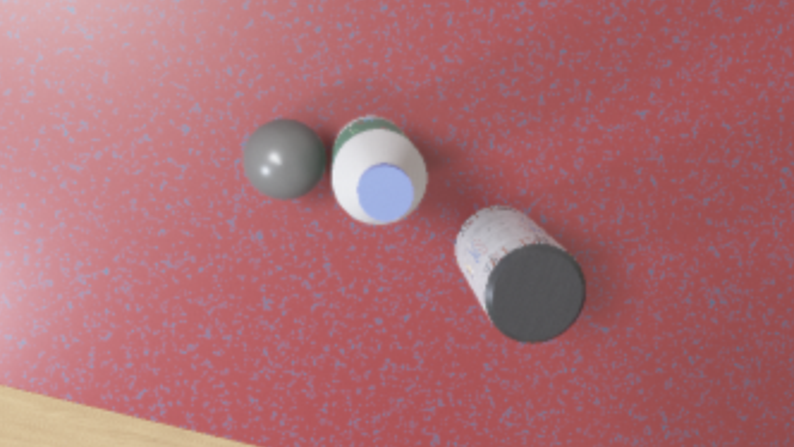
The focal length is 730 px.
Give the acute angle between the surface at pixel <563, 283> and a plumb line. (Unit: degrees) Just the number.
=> 90
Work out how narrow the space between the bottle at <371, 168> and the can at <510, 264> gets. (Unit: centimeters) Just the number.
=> 6.0
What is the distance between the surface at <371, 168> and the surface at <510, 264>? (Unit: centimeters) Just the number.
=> 11.2
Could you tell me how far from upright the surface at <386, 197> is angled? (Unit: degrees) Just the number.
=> 90
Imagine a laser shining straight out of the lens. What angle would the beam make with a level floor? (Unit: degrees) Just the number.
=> 76
